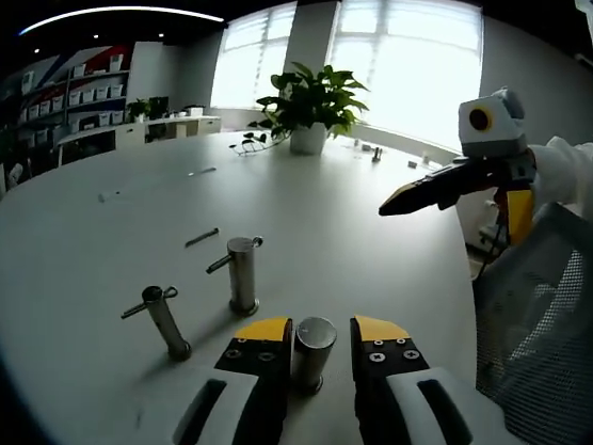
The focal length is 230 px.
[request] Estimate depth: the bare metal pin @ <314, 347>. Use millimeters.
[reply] Around 90mm.
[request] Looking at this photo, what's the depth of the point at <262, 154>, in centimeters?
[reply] Close to 73cm.
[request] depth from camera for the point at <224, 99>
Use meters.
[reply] Maybe 3.47m.
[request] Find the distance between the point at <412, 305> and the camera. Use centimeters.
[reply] Roughly 20cm from the viewpoint.
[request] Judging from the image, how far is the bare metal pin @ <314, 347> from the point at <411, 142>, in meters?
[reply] Close to 2.42m.
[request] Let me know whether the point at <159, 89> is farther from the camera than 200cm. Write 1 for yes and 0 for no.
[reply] 1
